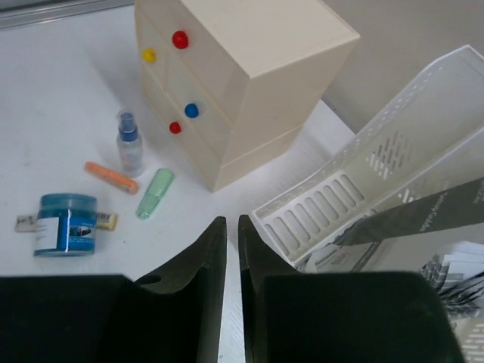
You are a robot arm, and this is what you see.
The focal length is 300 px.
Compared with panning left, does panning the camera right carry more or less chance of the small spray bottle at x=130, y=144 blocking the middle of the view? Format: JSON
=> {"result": "less"}
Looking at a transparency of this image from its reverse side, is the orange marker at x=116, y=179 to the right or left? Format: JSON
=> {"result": "right"}
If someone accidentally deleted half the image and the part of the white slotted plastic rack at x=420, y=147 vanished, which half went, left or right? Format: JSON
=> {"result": "right"}
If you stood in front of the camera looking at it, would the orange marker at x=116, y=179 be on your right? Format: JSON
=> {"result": "yes"}
